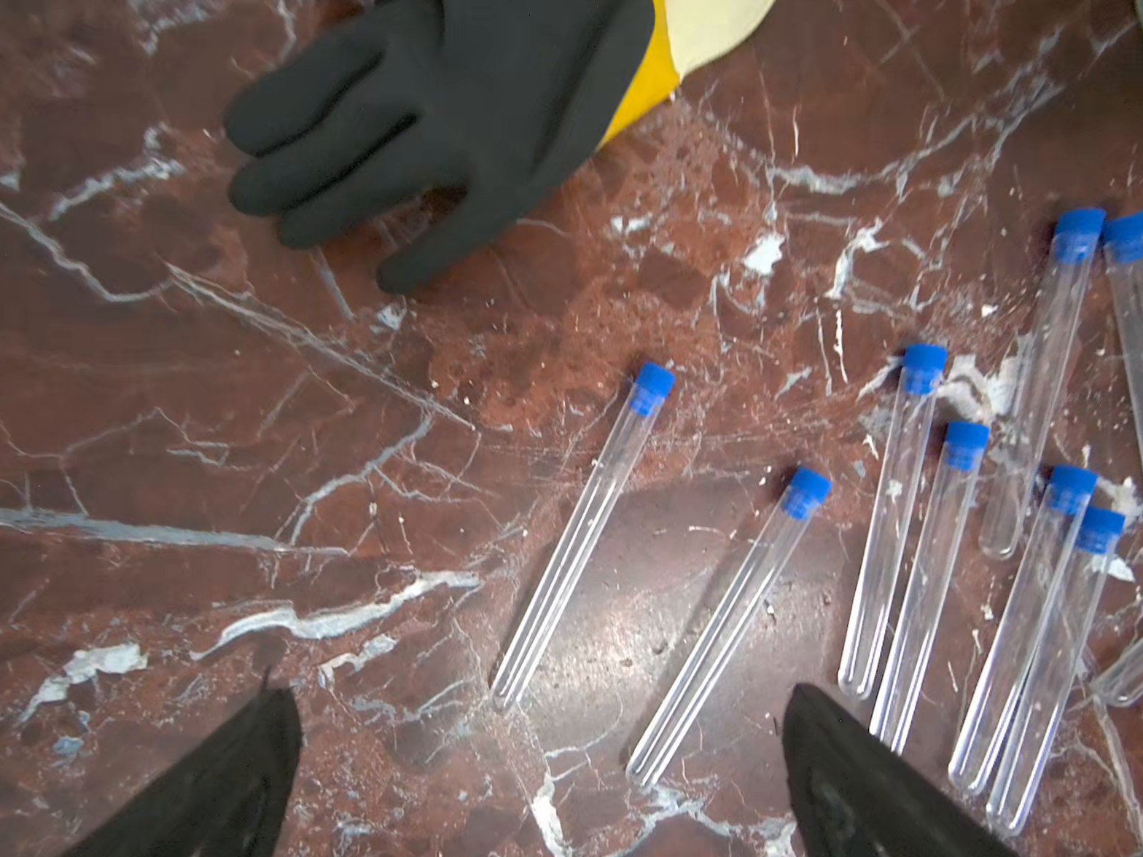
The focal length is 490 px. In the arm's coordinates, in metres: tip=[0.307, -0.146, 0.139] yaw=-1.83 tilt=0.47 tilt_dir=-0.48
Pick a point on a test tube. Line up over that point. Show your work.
Test tube: pixel (619, 457)
Going straight down, the gripper lands at: (507, 550)
Offset right in the picture ~ 0.052 m
Offset up in the picture ~ 0.039 m
Picture right, in the arm's axes = (cos(yaw), sin(yaw)) = (cos(-1.83), sin(-1.83)) = (-0.256, -0.967)
Picture up, in the arm's axes = (-sin(yaw), cos(yaw)) = (0.967, -0.256)
Move = offset right * picture right + offset up * picture up = 0.052 * (-0.256, -0.967) + 0.039 * (0.967, -0.256) = (0.024, -0.060) m
Goal = tip + move = (0.307, -0.146) + (0.024, -0.060) = (0.331, -0.206) m
Distance to move = sqrt(0.024**2 + (-0.060)**2) = 0.065 m
Lined up already (within 0.02 m)? 0.065 >= 0.02, so no
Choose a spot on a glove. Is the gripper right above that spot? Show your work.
Glove: pixel (474, 95)
Going straight down, the gripper lands at: (507, 550)
Offset right in the picture ~ -0.013 m
Offset up in the picture ~ 0.174 m
Picture right, in the arm's axes = (cos(yaw), sin(yaw)) = (cos(-1.83), sin(-1.83)) = (-0.256, -0.967)
Picture up, in the arm's axes = (-sin(yaw), cos(yaw)) = (0.967, -0.256)
Move = offset right * picture right + offset up * picture up = -0.013 * (-0.256, -0.967) + 0.174 * (0.967, -0.256) = (0.172, -0.032) m
Goal = tip + move = (0.307, -0.146) + (0.172, -0.032) = (0.479, -0.178) m
Distance to move = sqrt(0.172**2 + (-0.032)**2) = 0.175 m
Lined up (within 0.02 m)? 0.175 >= 0.02, so no
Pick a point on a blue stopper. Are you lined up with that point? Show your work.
Blue stopper: pixel (1120, 229)
Going straight down, the gripper lands at: (507, 550)
Offset right in the picture ~ 0.296 m
Offset up in the picture ~ 0.140 m
Picture right, in the arm's axes = (cos(yaw), sin(yaw)) = (cos(-1.83), sin(-1.83)) = (-0.256, -0.967)
Picture up, in the arm's axes = (-sin(yaw), cos(yaw)) = (0.967, -0.256)
Move = offset right * picture right + offset up * picture up = 0.296 * (-0.256, -0.967) + 0.140 * (0.967, -0.256) = (0.060, -0.322) m
Goal = tip + move = (0.307, -0.146) + (0.060, -0.322) = (0.367, -0.468) m
Distance to move = sqrt(0.060**2 + (-0.322)**2) = 0.328 m
Lined up (within 0.02 m)? 0.328 >= 0.02, so no
